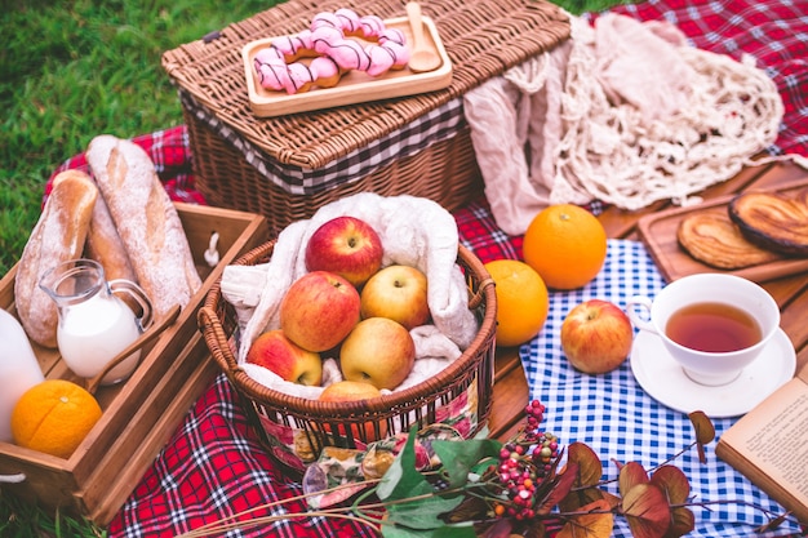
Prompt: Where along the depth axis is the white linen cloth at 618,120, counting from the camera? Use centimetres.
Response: 155.4

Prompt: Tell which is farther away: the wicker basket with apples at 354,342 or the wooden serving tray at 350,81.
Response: wooden serving tray

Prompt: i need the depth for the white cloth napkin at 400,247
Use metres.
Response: 1.212

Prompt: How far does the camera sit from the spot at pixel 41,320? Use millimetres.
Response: 1250

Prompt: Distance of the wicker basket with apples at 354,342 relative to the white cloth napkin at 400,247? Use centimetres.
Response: 13.6

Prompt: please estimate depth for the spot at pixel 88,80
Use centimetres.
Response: 184.3

